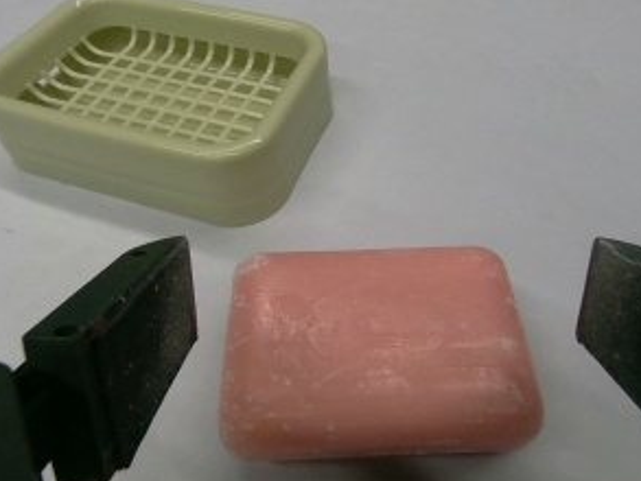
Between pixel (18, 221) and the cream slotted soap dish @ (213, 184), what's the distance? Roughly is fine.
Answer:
8cm
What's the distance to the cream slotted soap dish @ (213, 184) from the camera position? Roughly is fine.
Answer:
16cm
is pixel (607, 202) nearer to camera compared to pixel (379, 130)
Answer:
Yes
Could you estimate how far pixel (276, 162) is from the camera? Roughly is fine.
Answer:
17cm
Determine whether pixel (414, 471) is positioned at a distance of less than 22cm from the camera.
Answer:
Yes
